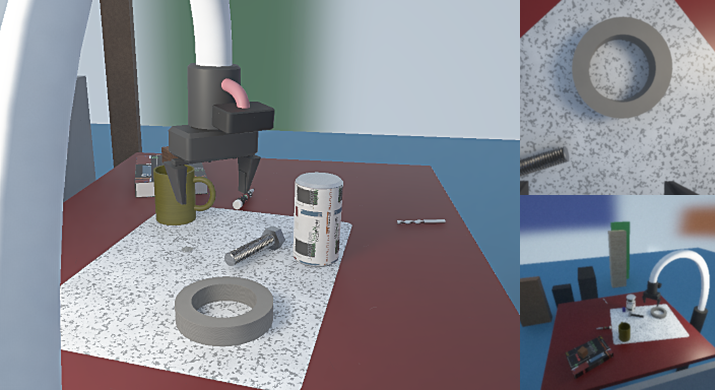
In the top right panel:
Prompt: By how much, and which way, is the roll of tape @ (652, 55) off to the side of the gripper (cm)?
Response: Right by 6.4 cm.

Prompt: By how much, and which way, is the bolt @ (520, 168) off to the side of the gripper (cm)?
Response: Left by 8.9 cm.

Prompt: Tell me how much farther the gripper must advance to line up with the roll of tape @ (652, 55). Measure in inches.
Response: 3.8 in.

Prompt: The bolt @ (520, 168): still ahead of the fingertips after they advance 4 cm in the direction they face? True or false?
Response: True.

